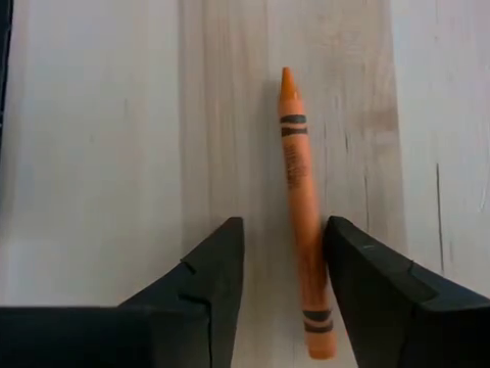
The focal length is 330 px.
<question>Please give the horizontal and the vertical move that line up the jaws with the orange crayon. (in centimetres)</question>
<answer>0.0 cm right and 1.7 cm up.</answer>
